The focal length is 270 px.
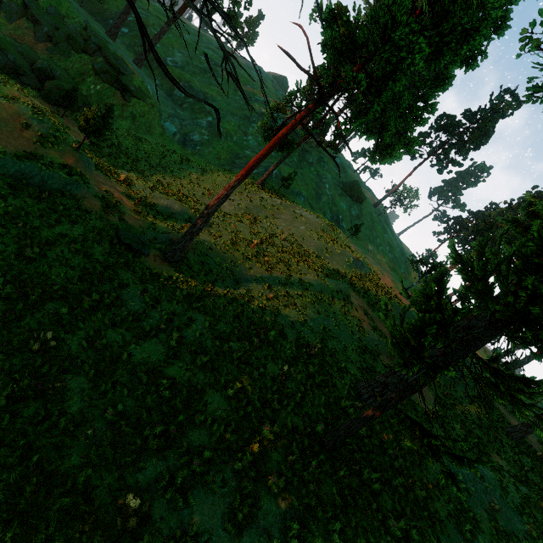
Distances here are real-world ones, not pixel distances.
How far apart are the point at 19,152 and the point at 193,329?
1299 centimetres

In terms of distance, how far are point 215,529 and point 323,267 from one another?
819 inches

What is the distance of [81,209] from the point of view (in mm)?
14141

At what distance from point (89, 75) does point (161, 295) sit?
3274 cm

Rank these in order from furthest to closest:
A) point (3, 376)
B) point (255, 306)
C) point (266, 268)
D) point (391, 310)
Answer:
point (391, 310), point (266, 268), point (255, 306), point (3, 376)

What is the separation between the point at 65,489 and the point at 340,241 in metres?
31.1

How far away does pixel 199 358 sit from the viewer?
1013cm

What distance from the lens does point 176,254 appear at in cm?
1545

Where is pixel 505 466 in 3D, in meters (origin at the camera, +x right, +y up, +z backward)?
(14.22, -11.84, -16.52)

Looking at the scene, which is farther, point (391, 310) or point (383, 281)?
point (383, 281)

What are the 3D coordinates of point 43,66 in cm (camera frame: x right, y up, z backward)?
(-2246, 2020, -2677)

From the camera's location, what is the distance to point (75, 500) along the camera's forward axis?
5824 mm

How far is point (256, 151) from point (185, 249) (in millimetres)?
34504

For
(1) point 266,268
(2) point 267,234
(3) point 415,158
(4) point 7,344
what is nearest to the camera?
(4) point 7,344

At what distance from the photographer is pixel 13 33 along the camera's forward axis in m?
27.2

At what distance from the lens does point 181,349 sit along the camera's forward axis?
1030 centimetres

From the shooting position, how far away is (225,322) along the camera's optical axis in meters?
13.3

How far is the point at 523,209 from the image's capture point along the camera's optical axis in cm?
815

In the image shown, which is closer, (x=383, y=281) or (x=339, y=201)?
(x=383, y=281)

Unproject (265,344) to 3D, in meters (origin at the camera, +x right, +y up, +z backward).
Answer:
(-0.30, -3.44, -12.73)

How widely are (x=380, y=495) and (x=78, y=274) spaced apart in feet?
46.3

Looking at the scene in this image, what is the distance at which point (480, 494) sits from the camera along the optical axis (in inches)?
445

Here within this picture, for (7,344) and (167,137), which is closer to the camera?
(7,344)
